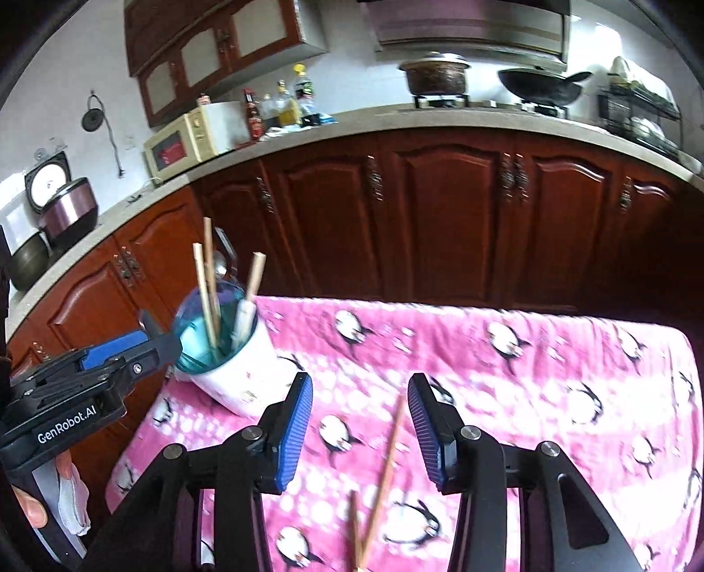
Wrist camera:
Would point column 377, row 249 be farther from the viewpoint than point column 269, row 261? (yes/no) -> no
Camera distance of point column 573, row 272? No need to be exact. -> 739 mm
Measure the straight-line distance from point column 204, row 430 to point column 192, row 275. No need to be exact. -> 919 mm
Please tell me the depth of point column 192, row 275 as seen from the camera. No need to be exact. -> 1040 mm
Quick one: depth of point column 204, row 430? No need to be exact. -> 297 mm
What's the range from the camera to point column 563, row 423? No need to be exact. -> 206 mm
